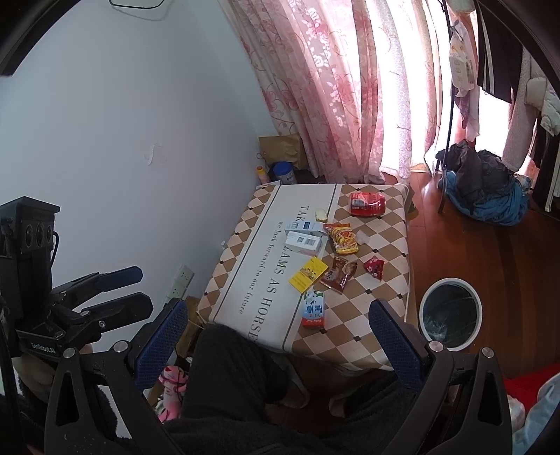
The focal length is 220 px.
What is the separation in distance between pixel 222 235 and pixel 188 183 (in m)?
0.355

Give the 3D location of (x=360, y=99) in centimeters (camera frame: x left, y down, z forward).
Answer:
(-40.6, -68.0, 85.0)

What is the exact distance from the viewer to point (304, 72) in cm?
77.3

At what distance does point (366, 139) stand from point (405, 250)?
0.798 m

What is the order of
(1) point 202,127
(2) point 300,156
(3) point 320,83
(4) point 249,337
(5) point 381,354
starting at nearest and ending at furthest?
1. (5) point 381,354
2. (4) point 249,337
3. (3) point 320,83
4. (1) point 202,127
5. (2) point 300,156

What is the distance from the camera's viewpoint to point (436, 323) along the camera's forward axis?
66.3cm

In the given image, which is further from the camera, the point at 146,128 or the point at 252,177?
the point at 252,177

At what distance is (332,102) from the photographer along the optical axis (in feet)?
3.006

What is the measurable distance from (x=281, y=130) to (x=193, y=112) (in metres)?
0.639

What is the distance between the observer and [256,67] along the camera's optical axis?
0.943 m

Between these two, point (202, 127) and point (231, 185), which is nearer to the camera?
point (202, 127)

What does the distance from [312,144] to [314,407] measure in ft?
4.180

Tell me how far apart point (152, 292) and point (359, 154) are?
4.237 feet

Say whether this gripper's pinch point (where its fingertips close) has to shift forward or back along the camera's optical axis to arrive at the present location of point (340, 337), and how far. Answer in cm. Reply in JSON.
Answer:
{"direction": "forward", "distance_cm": 30.5}

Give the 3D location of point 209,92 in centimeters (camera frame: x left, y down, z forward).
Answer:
(37.8, -79.4, 94.9)

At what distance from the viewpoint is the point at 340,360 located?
404mm

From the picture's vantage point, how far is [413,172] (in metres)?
1.227

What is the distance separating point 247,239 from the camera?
2.358ft

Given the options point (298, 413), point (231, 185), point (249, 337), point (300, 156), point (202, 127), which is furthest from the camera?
point (300, 156)

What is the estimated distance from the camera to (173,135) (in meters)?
0.809

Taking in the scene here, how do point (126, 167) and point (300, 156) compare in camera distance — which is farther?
point (300, 156)

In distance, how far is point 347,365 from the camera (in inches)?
15.55

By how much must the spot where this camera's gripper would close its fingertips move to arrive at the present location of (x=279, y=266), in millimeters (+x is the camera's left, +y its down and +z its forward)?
(-3, 47, 482)

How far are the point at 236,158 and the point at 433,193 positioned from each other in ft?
4.105

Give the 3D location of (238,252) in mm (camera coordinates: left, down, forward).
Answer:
(129, 49, 696)

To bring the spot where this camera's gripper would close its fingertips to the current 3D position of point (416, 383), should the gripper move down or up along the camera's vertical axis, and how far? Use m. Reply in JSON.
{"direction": "down", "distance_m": 0.023}

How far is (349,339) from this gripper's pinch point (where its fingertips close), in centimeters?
38.6
